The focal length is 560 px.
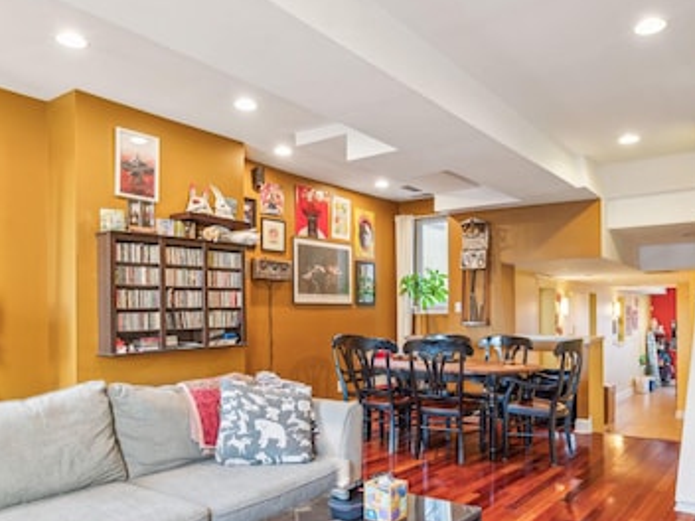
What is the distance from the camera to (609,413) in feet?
19.7

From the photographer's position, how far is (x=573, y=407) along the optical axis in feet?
15.7

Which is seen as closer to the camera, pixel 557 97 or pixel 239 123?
pixel 557 97

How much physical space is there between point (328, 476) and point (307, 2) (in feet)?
6.90

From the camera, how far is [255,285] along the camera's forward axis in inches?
220

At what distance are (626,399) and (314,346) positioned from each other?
583cm

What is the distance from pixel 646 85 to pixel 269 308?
380 centimetres

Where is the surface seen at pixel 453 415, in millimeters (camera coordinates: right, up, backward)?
(851, -1248, -4294)

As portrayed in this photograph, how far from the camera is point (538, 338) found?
18.8 feet

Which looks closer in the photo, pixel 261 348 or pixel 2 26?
pixel 2 26

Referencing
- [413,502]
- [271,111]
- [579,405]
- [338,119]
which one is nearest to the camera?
[413,502]

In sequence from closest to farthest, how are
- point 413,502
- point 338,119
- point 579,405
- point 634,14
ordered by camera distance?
1. point 413,502
2. point 634,14
3. point 338,119
4. point 579,405

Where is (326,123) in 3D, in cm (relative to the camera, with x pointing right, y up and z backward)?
(-15, 105, -447)

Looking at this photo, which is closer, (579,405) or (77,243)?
(77,243)

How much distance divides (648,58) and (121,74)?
122 inches

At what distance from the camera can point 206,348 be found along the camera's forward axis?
14.6 ft

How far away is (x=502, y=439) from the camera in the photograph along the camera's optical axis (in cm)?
476

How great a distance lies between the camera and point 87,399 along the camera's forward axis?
2508 millimetres

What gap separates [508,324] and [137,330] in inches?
152

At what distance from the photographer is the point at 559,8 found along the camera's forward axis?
2.69 meters

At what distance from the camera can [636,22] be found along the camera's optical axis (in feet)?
9.17

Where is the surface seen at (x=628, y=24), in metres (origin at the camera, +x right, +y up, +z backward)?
(1.40, 1.16, -2.81)

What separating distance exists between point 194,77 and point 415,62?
1458 millimetres
